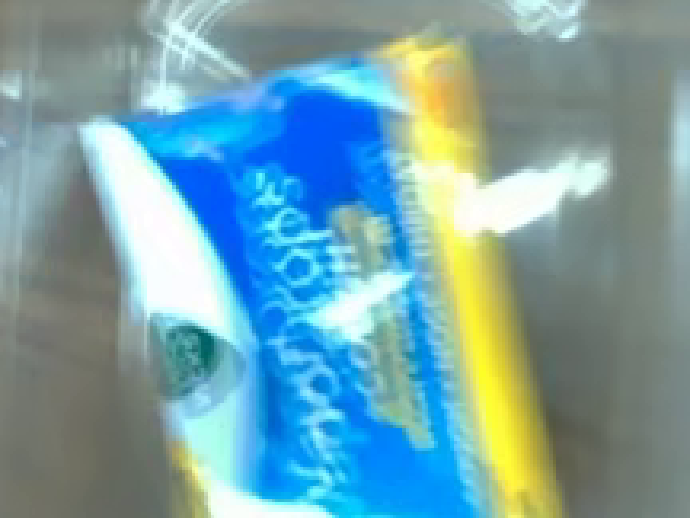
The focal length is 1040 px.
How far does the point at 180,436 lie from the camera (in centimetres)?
22.7

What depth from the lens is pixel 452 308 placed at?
0.22m

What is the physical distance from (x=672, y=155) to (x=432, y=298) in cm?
7.5

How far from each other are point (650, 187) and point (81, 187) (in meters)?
0.14

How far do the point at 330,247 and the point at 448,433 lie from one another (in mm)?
46

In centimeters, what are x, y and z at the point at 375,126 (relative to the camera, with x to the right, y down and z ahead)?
(0.6, -2.8, 22.3)

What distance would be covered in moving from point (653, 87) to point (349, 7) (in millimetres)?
76

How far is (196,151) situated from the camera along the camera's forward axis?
8.83 inches

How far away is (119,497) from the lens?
0.887ft

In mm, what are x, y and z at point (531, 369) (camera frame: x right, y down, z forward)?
(44, 27, 258)

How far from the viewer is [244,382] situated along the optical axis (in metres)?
0.23

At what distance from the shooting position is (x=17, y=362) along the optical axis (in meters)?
0.27

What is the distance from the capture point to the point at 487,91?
0.26m

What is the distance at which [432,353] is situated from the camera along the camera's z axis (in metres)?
0.22

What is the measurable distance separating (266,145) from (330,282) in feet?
0.11

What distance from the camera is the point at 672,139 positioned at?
25.4cm

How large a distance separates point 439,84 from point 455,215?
0.094ft

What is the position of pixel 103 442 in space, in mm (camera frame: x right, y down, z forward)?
(-64, 49, 271)
